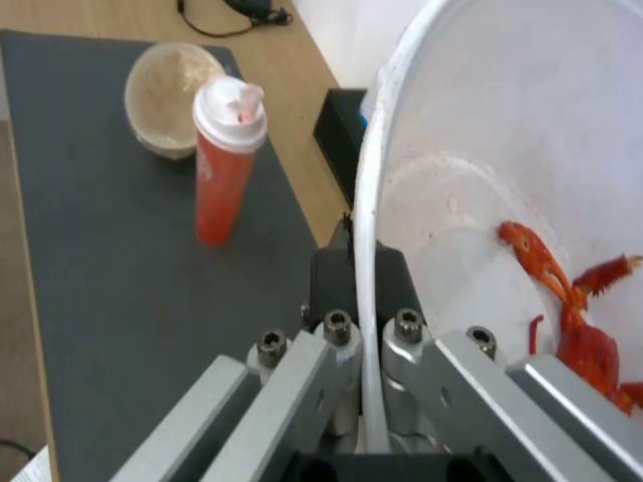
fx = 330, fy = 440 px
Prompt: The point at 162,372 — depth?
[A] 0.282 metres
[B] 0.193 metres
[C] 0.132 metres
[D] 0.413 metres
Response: D

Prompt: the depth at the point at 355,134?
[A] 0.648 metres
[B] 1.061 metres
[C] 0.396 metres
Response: A

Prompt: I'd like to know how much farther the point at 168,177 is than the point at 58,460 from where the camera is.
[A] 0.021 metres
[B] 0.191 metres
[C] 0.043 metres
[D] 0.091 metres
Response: B

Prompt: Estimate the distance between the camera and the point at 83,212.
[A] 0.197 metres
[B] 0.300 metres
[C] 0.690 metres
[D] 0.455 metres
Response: D

